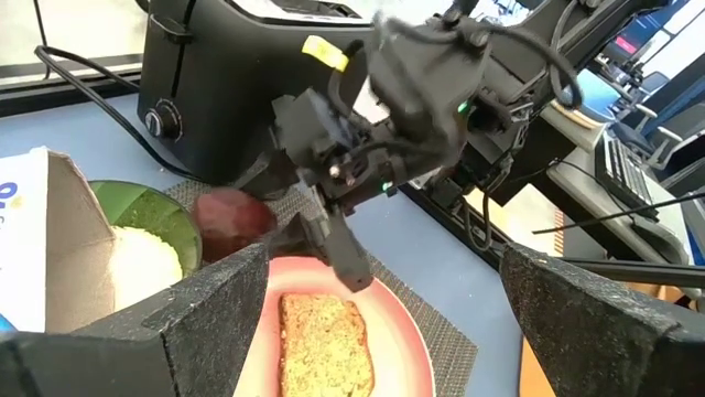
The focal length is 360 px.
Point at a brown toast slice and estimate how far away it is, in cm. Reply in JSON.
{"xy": [326, 369], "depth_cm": 28.9}
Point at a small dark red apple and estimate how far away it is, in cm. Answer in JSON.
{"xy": [236, 220], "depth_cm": 30.2}
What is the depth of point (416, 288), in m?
0.421
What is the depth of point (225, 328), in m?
0.083
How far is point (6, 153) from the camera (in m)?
0.302
